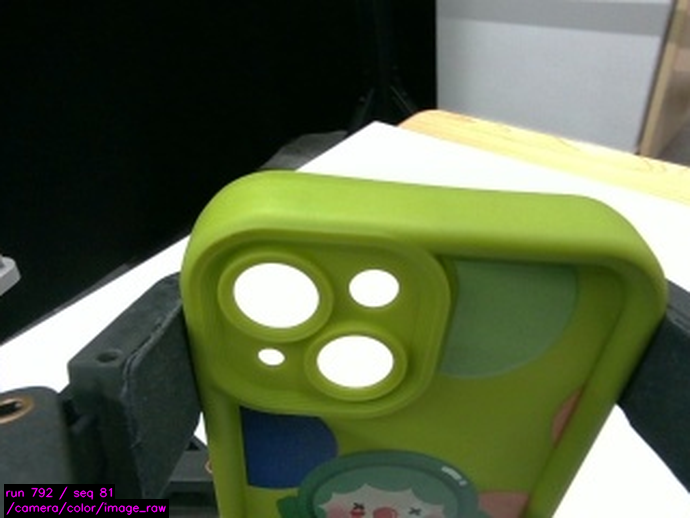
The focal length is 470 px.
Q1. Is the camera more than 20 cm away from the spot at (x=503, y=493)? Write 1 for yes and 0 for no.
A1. 0

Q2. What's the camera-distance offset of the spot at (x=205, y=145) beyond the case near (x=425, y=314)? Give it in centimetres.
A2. I'd say 119.2 cm.

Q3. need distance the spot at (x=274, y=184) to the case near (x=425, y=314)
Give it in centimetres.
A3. approx 3.1 cm

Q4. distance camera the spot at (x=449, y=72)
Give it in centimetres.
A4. I'd estimate 168.5 cm.

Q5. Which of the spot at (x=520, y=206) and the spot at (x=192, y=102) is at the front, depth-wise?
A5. The spot at (x=520, y=206), I think.

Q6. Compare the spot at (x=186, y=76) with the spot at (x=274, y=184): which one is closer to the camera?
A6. the spot at (x=274, y=184)

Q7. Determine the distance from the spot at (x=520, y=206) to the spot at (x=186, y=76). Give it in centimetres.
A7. Roughly 123.3 cm.

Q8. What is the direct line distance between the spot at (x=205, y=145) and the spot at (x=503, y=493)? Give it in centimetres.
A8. I'd say 128.7 cm.

